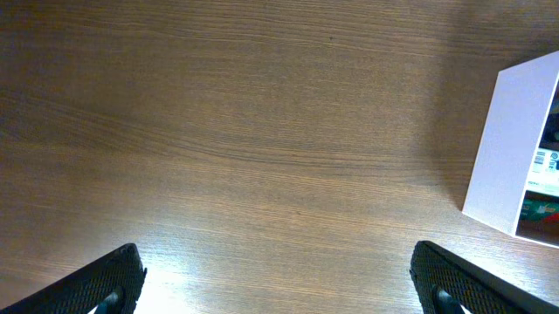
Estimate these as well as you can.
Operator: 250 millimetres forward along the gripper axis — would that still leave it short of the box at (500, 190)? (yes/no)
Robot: No.
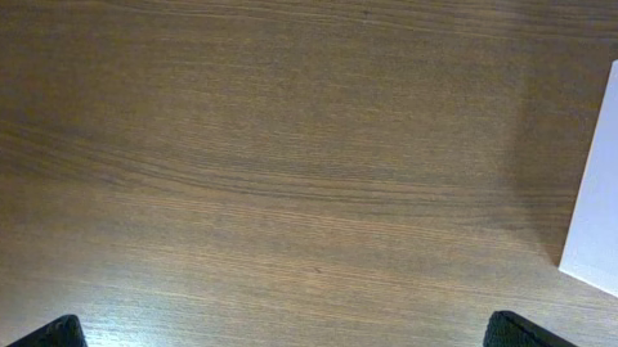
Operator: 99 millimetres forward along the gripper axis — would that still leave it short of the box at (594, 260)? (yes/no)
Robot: Yes.
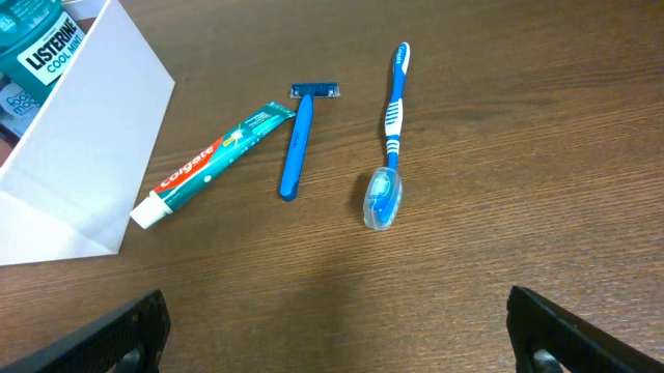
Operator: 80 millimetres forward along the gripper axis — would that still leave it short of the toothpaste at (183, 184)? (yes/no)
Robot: Yes.
